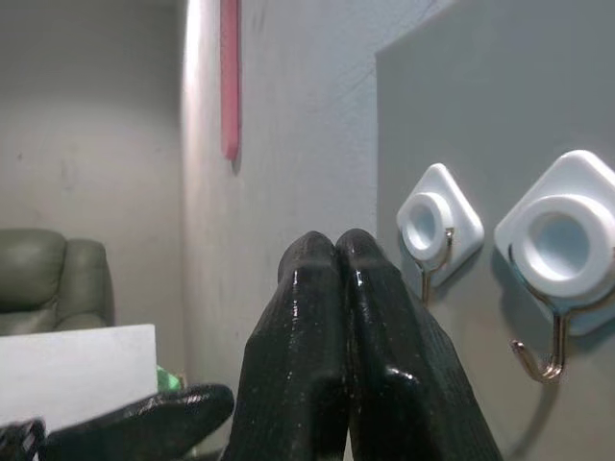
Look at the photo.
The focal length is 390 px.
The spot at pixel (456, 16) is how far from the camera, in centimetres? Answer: I'd estimate 15.9 centimetres.
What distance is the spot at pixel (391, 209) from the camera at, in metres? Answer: About 0.205 metres from the camera.
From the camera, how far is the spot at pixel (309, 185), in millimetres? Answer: The depth is 323 millimetres.
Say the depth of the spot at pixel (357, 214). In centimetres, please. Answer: About 24.2 centimetres from the camera.
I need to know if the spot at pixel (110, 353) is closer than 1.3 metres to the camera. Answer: yes
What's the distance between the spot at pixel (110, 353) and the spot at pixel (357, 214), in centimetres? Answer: It's about 86.5 centimetres.
